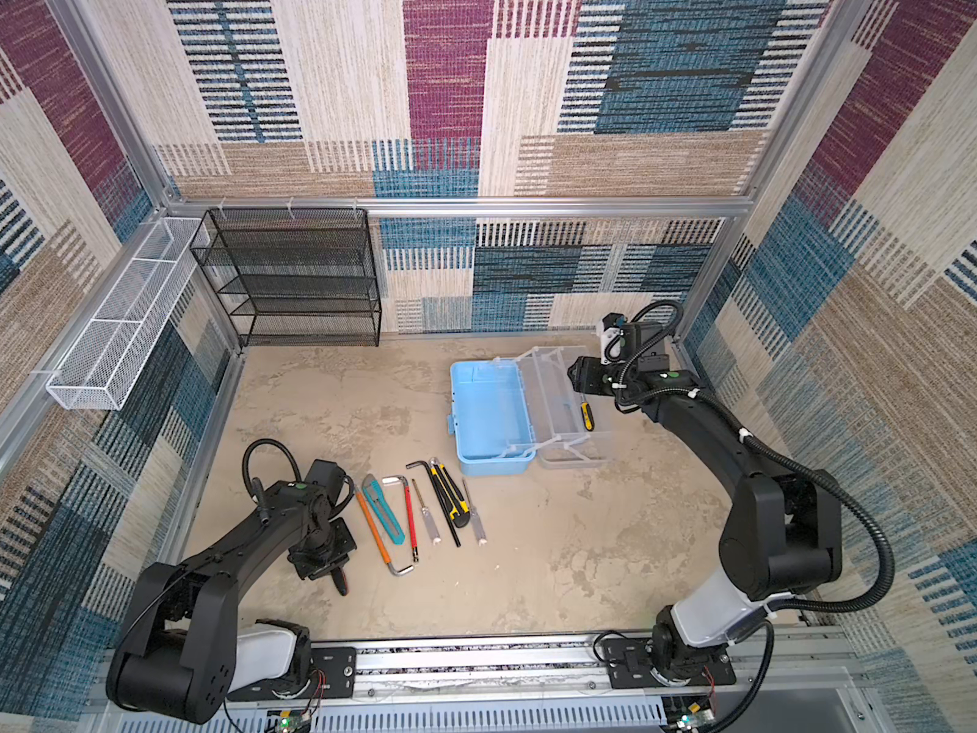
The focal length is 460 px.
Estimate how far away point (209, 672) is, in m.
0.418
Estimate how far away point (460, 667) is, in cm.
76.7
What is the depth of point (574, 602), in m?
0.818
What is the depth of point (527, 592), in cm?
82.9
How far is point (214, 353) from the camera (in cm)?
117.0
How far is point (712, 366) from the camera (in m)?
1.139
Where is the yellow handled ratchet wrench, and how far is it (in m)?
(587, 413), 0.922 m
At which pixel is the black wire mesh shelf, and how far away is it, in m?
(285, 277), 1.124 m
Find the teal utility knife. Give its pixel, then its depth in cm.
(378, 499), 93.2 cm
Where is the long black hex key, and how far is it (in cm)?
(419, 462), 99.2 cm
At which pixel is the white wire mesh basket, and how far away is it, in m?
(162, 267), 0.898 m
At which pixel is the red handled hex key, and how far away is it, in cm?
(406, 488), 95.1 cm
